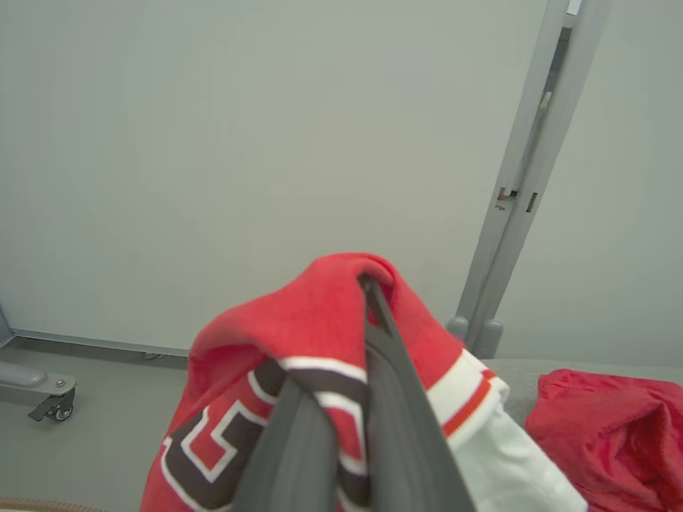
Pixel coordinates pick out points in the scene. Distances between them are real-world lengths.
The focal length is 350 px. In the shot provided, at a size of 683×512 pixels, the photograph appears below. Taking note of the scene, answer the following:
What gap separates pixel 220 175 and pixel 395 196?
0.297 meters

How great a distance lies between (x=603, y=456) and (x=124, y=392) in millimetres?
824

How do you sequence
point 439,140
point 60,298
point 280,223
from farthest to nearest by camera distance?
point 60,298, point 280,223, point 439,140

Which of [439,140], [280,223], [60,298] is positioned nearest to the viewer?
[439,140]

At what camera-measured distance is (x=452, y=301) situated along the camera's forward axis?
0.678 m

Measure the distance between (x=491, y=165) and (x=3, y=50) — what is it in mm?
779

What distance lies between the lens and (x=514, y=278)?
0.653 m

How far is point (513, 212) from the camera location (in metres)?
0.606

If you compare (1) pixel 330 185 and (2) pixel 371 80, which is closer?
(2) pixel 371 80

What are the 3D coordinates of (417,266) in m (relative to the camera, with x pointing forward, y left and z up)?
(0.648, -0.142, -0.020)

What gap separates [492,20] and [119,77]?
21.71 inches

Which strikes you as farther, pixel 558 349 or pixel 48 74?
pixel 558 349

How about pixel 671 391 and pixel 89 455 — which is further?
pixel 89 455

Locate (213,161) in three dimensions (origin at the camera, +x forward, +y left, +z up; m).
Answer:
(0.573, 0.211, 0.156)

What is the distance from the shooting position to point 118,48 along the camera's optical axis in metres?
0.497

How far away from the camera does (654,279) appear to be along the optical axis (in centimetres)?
64.0

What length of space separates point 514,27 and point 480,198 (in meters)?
0.251

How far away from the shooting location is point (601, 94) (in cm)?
51.2

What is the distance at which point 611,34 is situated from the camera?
47.6cm

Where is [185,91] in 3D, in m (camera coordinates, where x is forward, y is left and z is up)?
(0.525, 0.238, 0.251)

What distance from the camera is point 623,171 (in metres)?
0.560

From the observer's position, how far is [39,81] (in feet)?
1.702

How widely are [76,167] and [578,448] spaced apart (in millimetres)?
759
